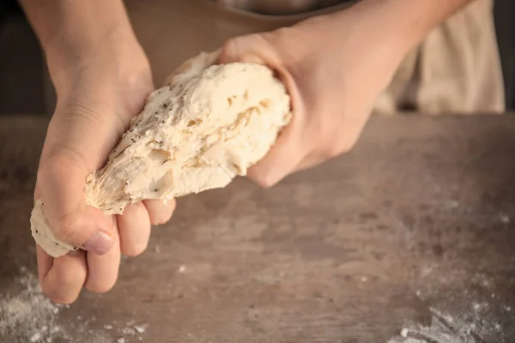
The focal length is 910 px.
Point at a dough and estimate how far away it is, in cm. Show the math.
Pixel: (185, 140)
Edge pixels: (36, 237), (278, 81)
Size in pixels = sqrt((278 - 36)^2 + (237 - 81)^2) = 288 px
True size ≈ 16.5 cm
Depth = focal length * true size / size in pixels = 910 * 16.5 / 288 = 52.1 cm
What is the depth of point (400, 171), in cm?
63.6
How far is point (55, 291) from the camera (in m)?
0.54
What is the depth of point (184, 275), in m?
0.58
